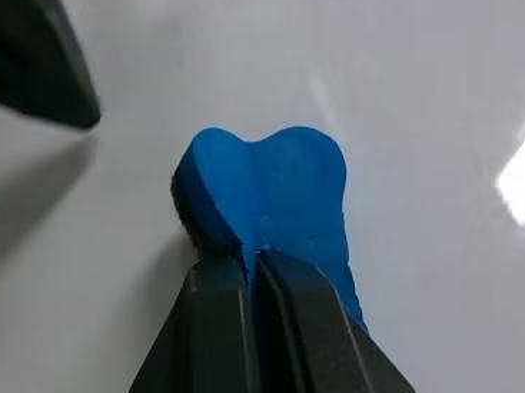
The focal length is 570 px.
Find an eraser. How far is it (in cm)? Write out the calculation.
Pixel: (271, 196)
Edge pixels: (196, 242), (343, 222)
Span in the image = sqrt((343 - 196)^2 + (242 - 222)^2) = 148 px
True span: about 2.8 cm
Depth = focal length * true span / span in the image = 570 * 2.8 / 148 = 10.8 cm
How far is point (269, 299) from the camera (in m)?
0.080
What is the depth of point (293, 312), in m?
0.072
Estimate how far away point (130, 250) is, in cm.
12.5
